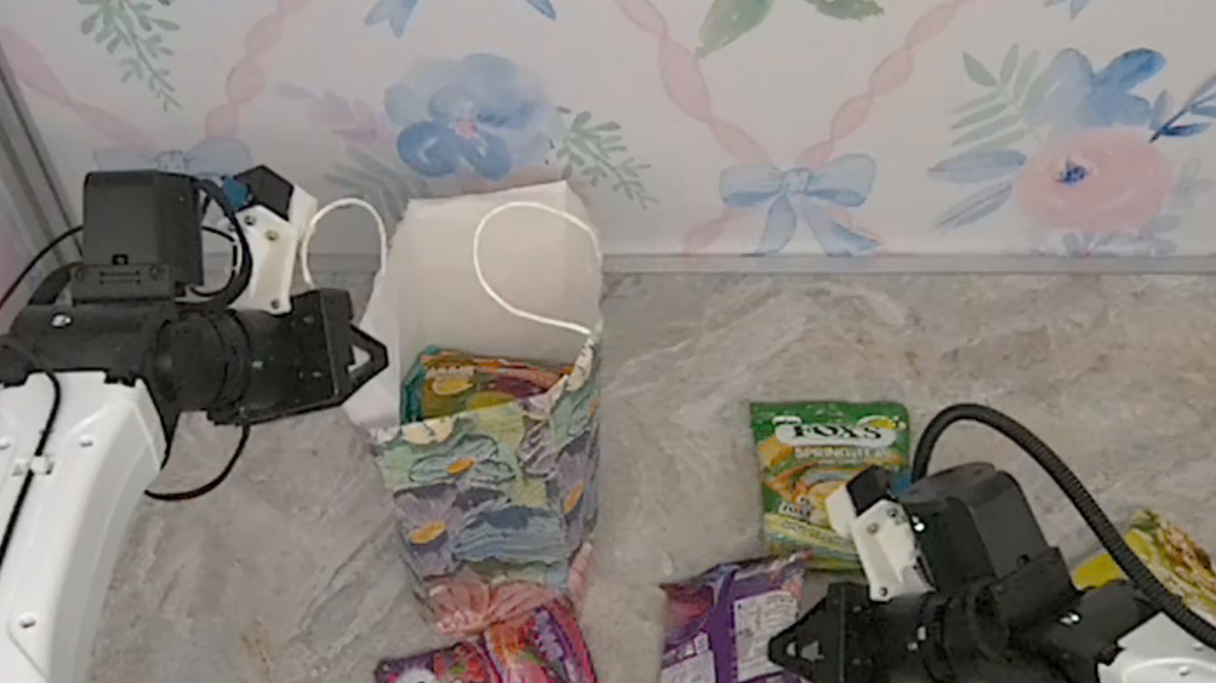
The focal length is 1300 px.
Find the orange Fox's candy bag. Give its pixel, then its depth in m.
(437, 386), 0.981 m
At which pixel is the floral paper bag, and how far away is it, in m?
(481, 346), 1.006 m
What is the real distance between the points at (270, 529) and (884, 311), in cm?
58.1
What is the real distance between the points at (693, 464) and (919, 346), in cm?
24.6
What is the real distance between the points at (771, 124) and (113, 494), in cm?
74.4
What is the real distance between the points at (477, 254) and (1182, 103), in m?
0.680
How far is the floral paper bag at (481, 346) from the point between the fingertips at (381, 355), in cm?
16.4
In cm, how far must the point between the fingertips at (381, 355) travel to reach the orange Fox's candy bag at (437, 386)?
13.4
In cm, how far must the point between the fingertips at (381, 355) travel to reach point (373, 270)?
5.7
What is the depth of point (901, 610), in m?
0.785
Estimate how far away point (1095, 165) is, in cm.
119.5
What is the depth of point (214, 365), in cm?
69.8
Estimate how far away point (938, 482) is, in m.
0.746
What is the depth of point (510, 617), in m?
0.977
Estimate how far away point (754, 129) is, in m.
1.162
